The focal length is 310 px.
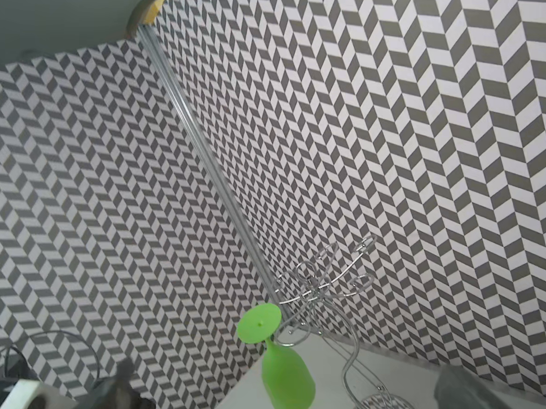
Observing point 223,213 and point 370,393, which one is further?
point 223,213

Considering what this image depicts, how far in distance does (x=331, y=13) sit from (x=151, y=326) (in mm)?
786

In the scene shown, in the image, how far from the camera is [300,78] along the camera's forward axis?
57.2cm

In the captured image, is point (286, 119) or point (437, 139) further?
point (286, 119)

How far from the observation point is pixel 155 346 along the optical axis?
32.05 inches

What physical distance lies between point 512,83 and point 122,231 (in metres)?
0.81

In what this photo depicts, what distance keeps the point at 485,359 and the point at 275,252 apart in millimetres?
519

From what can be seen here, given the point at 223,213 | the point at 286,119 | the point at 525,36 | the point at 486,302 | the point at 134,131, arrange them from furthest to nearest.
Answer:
the point at 223,213 → the point at 134,131 → the point at 286,119 → the point at 486,302 → the point at 525,36

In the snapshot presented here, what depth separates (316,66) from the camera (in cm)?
53.4

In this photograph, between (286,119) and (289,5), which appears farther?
(286,119)

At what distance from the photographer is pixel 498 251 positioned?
1.534 feet

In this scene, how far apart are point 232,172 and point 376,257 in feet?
1.45

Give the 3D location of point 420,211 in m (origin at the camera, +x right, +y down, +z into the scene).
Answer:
(0.240, 0.011, 0.525)

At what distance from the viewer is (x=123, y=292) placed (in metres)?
0.78

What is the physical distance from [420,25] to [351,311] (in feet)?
1.95

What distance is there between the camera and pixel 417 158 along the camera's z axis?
48.7 centimetres

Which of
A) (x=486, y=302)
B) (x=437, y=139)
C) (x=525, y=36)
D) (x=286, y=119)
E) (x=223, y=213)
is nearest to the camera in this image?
(x=525, y=36)

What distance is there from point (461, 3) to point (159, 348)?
89.9 centimetres

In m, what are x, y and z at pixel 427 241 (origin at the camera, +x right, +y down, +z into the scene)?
(0.259, 0.057, 0.542)

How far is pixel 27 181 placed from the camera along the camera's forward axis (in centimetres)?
67.9

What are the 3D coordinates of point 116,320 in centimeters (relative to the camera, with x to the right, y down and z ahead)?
(-39.5, 27.2, 76.2)

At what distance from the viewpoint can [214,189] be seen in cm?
97.0

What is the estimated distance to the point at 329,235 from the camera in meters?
0.71
